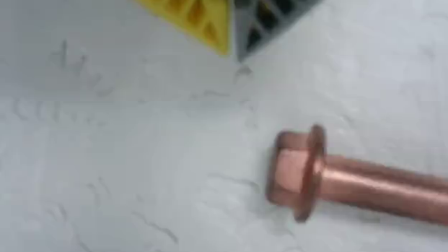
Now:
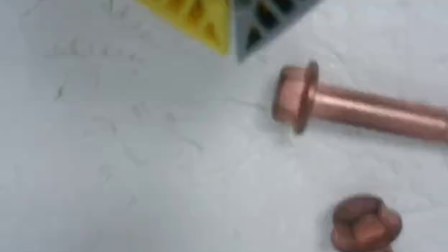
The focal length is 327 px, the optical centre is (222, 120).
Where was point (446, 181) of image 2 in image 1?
out of view
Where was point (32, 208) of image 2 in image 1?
out of view
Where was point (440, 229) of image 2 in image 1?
out of view
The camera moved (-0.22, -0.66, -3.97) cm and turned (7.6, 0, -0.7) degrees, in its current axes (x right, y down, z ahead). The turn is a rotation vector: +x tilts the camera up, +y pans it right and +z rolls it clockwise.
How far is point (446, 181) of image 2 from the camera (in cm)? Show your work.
Same point in image 1: out of view, so can't triangulate
Estimated depth ≈ 16.9 cm
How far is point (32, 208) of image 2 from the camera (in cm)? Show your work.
Same point in image 1: out of view, so can't triangulate
Estimated depth ≈ 17.3 cm
